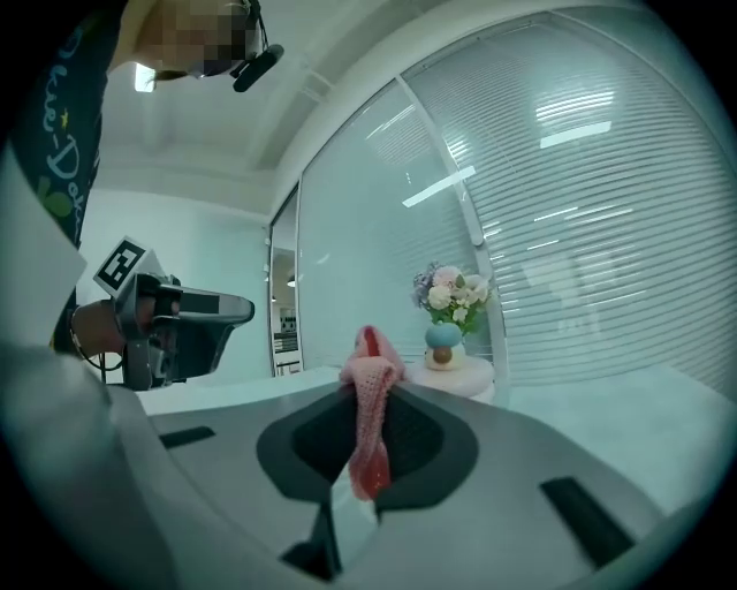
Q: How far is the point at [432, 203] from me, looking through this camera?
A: ~517 mm
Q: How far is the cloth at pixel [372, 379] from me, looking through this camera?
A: ~93 mm
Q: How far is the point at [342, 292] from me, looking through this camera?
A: ~815 mm
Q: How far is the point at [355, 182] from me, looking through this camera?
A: ~800 mm
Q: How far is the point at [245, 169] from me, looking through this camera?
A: ~1815 mm
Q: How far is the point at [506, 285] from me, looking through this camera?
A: ~366 mm
